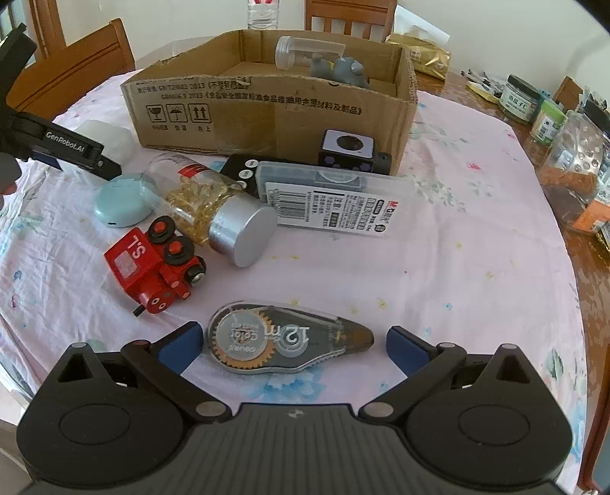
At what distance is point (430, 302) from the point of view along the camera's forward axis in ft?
0.529

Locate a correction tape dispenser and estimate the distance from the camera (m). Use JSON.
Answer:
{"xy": [286, 344], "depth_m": 0.137}

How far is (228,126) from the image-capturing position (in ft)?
0.669

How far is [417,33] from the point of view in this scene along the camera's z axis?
365mm

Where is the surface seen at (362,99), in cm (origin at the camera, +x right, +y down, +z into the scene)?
(4.3, -10.4, 15.8)

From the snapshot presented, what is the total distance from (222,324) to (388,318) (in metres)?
0.092

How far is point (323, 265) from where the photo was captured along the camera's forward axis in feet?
0.572

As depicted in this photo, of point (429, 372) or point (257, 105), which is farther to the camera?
point (257, 105)

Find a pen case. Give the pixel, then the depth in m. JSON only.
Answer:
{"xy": [336, 198], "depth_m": 0.153}

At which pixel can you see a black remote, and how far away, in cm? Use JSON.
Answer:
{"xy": [244, 173], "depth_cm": 20.8}

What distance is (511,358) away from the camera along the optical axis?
2.68 inches

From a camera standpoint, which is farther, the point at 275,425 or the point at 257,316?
the point at 257,316

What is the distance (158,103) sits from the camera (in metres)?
0.195

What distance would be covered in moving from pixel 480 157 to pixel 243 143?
0.842 feet

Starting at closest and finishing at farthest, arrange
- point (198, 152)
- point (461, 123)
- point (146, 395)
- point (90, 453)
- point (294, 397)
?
point (90, 453) < point (146, 395) < point (294, 397) < point (198, 152) < point (461, 123)

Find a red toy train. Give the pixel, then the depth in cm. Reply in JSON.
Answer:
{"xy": [156, 262], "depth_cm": 14.1}

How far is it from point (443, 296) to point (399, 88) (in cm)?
25.1

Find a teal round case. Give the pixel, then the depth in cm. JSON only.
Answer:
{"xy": [122, 205], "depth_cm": 17.6}

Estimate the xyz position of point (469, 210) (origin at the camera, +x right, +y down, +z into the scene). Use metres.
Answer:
(0.149, -0.043, 0.207)

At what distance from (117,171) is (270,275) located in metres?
0.168

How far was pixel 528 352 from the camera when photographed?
13.8 cm

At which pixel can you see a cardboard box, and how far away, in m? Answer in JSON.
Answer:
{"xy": [266, 114], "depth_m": 0.187}

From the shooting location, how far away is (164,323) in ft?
0.490
